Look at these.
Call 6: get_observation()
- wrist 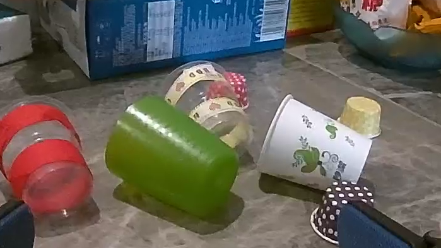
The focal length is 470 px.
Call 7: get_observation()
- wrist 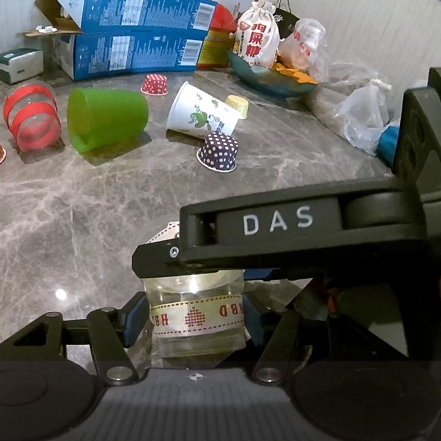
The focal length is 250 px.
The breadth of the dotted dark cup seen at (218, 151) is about 4.2 cm.
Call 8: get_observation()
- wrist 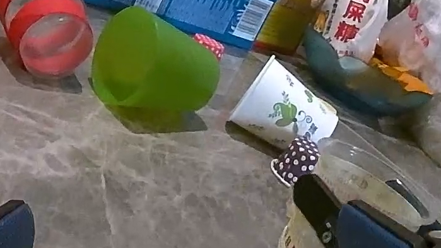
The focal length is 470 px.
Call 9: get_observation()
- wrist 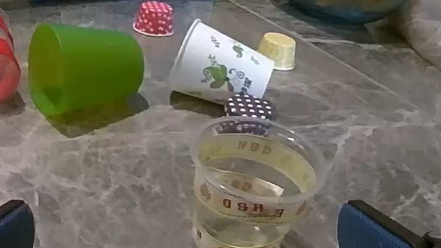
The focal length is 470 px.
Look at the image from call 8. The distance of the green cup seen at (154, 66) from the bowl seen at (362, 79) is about 43.5 cm.
